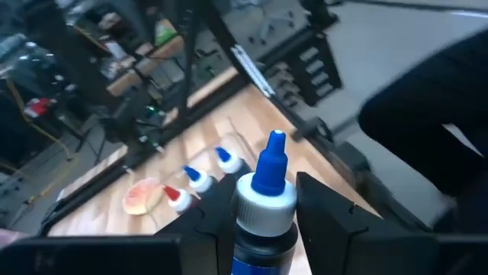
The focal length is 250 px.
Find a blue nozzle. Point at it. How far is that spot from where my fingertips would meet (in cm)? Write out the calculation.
Where the fingertips would meet: pixel (268, 182), depth ≈ 11.0 cm
Blue nozzle: pixel (268, 179), depth ≈ 9.6 cm
Ahead = object depth - fingertip depth = 9.6 - 11.0 = -1.4 cm
Right of the fingertips ≈ -0.1 cm
Down from the fingertips ≈ -0.4 cm
Distance = sqrt(ahead^2 + right^2 + down^2) = sqrt((-1.4)^2 + (-0.1)^2 + (-0.4)^2) = 1.5 cm
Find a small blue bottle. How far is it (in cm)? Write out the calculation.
Position in the image: (234, 166)
Edges: (225, 172), (235, 155)
Apparent span = sqrt((235 - 225)^2 + (172 - 155)^2) = 20 px
Actual span ≈ 2.7 cm
Depth = focal length * actual span / apparent span = 250 * 2.7 / 20 = 33.8 cm
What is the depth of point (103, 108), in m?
0.584
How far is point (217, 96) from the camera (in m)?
0.692
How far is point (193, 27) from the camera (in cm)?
56.7
